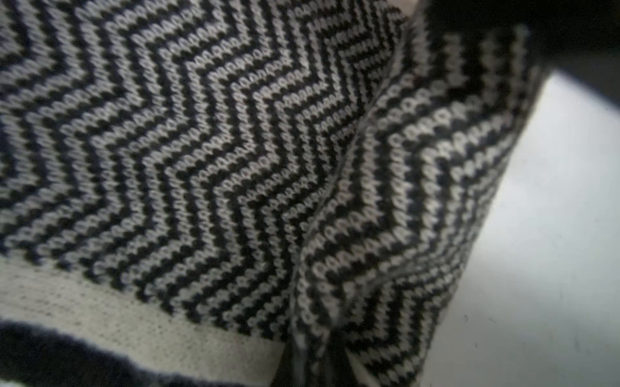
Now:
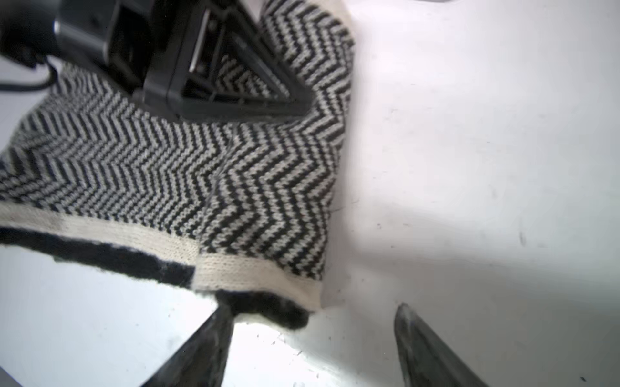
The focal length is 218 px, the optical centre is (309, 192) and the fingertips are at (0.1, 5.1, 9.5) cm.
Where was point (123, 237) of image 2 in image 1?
[23, 300]
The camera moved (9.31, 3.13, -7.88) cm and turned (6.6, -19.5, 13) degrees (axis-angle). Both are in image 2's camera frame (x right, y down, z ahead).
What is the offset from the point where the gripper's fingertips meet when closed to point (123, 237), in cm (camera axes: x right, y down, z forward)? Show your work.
In image 1: (23, 300)
Lens distortion: small
Corrected for the turn = (23, 300) rotated by (-6.6, 19.5, -13) degrees = (179, 340)
Disparity in y = 340 - 237 = 103 px
Pixels from centre = 340 - 192 = 148 px
Depth = (focal length · move down - pixels from centre · move ahead) / disparity = (218 · 3.13 - 148 · (-7.88)) / 103 = (682.34 - (-1166.24)) / 103 = 1848.58 / 103 = 17.9 cm
Right of the camera ≈ -15.4 cm
Down from the camera ≈ 3.5 cm
From the fingertips = (right, down, depth) - fingertips = (-15.4, 3.5, 17.9) - (0.1, 5.1, 9.5) = (-15.5, -1.6, 8.4) cm
If I closed now, would that point be between the fingertips? no
